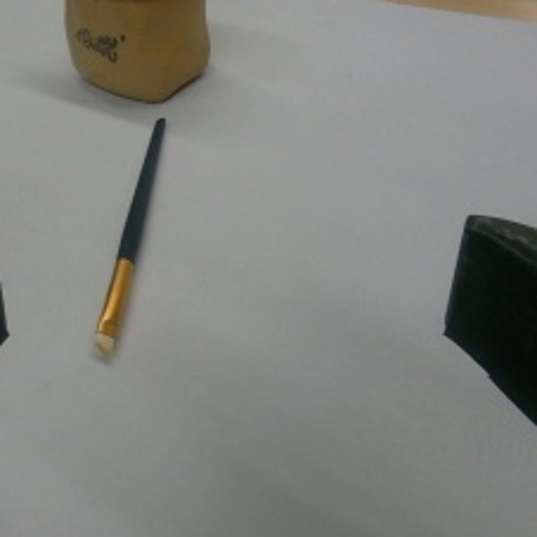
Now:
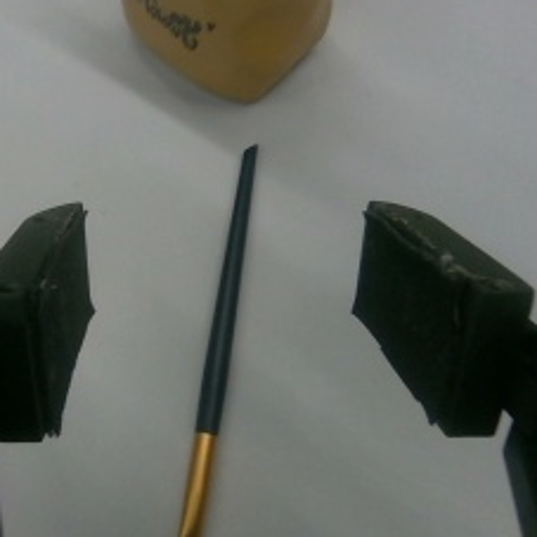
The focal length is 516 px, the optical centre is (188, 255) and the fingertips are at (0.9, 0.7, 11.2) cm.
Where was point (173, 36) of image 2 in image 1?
[102, 56]
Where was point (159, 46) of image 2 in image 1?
[94, 69]
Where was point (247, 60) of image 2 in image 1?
[150, 60]
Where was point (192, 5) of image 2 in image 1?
[110, 27]
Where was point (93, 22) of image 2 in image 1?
[51, 74]
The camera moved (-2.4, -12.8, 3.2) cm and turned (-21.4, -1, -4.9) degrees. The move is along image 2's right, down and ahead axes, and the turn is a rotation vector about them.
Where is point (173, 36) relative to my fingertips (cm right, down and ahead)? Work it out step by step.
Match in image 1: (102, 56)
Lens distortion: small
With the camera's turn undone = (102, 56) rotated by (21.4, 1, 4.9) degrees = (121, -225)
Shift in y = -225 - 36 = -261 px
Pixels from centre = -225 - 255 = -480 px
Depth = (focal length · move down - pixels from centre · move ahead) / shift = (516 · (-12.8) - (-480) · 3.2) / (-261) = (-6604.8 - (-1536)) / (-261) = -5068.8 / (-261) = 19.4 cm
Right of the camera = (x - centre x) · depth / focal length = (173 - 188) · 19.4 / 516 = -0.6 cm
Down from the camera = (y - centre y) · depth / focal length = (36 - 255) · 19.4 / 516 = -8.2 cm
Offset = (right, down, depth) - fingertips = (-0.6, -8.2, 19.4) - (0.9, 0.7, 11.2) = (-1.5, -8.9, 8.2) cm
Between the fingers? no
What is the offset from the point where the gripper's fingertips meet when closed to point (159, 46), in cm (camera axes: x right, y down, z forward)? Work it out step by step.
Match in image 1: (94, 69)
Lens distortion: small
With the camera's turn undone = (94, 69) rotated by (21.4, 1, 4.9) degrees = (111, -206)
Shift in y = -206 - 46 = -252 px
Pixels from centre = -206 - 255 = -461 px
Depth = (focal length · move down - pixels from centre · move ahead) / shift = (516 · (-12.8) - (-461) · 3.2) / (-252) = (-6604.8 - (-1475.2)) / (-252) = -5129.6 / (-252) = 20.4 cm
Right of the camera = (x - centre x) · depth / focal length = (159 - 188) · 20.4 / 516 = -1.1 cm
Down from the camera = (y - centre y) · depth / focal length = (46 - 255) · 20.4 / 516 = -8.3 cm
Offset = (right, down, depth) - fingertips = (-1.1, -8.3, 20.4) - (0.9, 0.7, 11.2) = (-2.0, -9.0, 9.2) cm
Between the fingers? no
